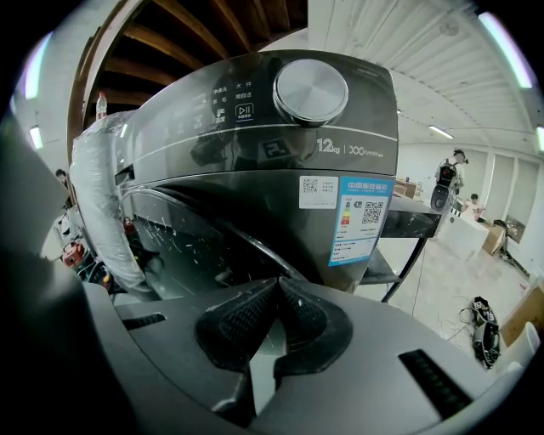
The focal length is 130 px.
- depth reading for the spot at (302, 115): 85 mm
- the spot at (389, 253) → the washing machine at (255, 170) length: 1717 mm
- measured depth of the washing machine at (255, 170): 120 mm
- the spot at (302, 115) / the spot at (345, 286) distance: 229 mm
